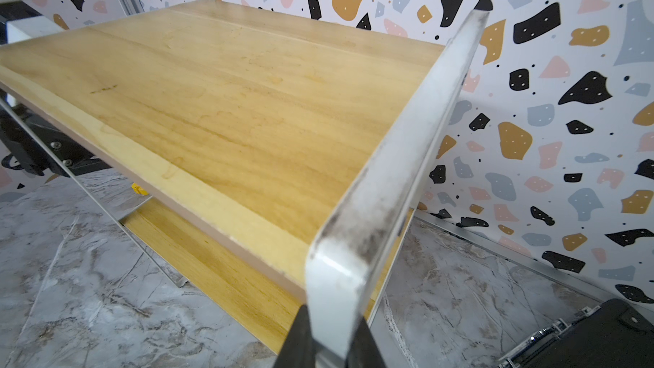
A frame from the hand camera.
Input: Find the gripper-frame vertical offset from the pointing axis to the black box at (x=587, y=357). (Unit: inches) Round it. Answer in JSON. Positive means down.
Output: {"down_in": 8}
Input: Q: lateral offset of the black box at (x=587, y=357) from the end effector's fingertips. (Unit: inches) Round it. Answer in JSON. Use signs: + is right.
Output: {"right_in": 12}
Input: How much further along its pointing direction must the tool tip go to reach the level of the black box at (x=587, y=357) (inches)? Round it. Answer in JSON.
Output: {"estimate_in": 4}
